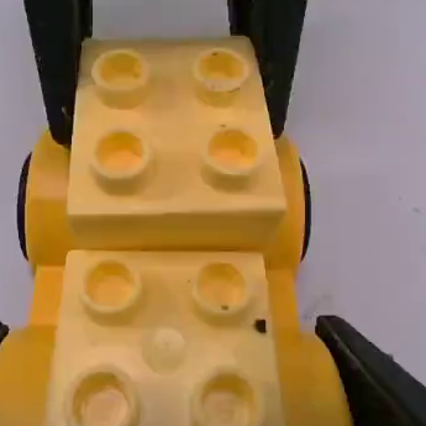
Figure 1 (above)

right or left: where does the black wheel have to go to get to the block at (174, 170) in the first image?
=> right
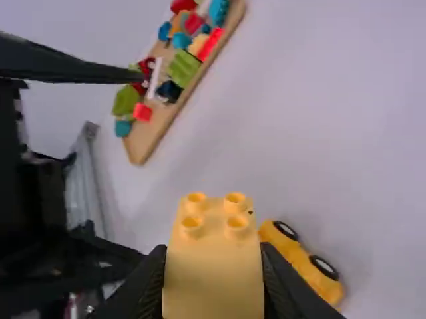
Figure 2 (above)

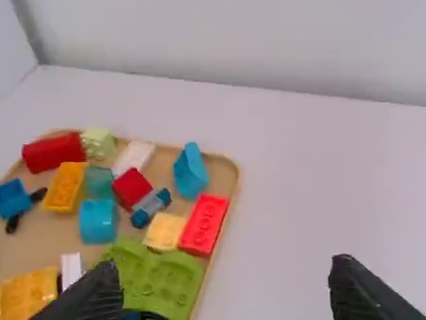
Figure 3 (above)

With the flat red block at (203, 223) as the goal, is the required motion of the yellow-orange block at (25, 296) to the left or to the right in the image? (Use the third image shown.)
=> right
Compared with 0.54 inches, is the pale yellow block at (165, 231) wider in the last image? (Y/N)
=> Y
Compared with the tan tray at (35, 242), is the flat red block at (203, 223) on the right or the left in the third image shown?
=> right
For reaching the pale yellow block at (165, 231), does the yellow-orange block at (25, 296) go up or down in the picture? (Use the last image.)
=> up
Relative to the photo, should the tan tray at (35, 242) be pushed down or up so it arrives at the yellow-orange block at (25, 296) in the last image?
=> down
